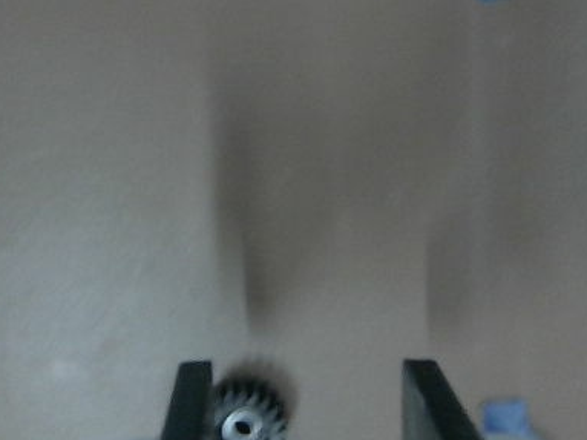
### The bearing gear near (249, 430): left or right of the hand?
Left.

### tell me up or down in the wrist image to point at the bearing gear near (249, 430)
Down.

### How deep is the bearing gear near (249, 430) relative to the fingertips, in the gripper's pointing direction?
Approx. 2.4 centimeters.

